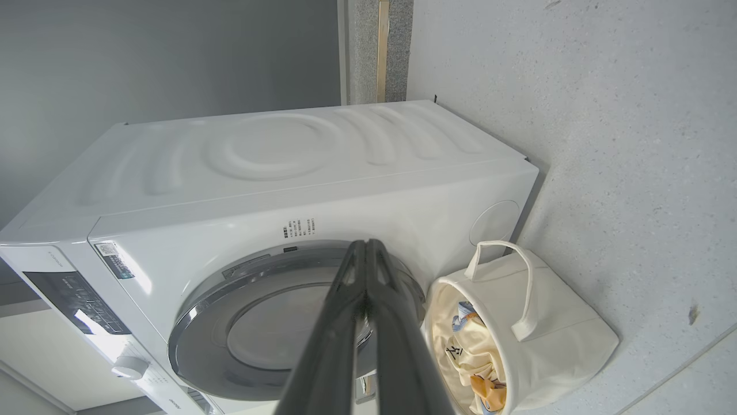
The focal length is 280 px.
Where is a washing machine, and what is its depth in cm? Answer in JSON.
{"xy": [177, 244], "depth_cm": 38.9}
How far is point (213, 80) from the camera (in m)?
1.005
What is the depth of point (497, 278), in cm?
49.0
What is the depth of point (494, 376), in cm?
42.4
